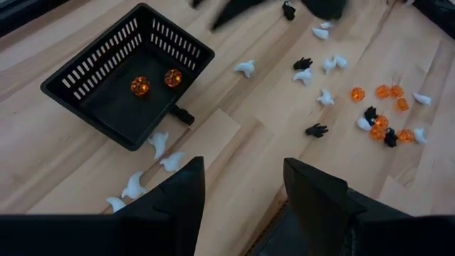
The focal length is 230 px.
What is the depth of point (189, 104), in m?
0.318
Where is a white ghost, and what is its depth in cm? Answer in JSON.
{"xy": [133, 190], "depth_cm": 26.2}
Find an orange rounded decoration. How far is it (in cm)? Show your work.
Position in the image: (173, 77)
Edges: (173, 69), (173, 87)
Size in the image = 87 − 69 = 18 px
Real size ≈ 2.6 cm
Distance from the camera = focal length × real size / size in the image = 230 × 2.6 / 18 = 33.2 cm
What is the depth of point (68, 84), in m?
0.258
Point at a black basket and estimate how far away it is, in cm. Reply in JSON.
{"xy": [144, 47], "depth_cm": 32.1}
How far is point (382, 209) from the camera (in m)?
0.061
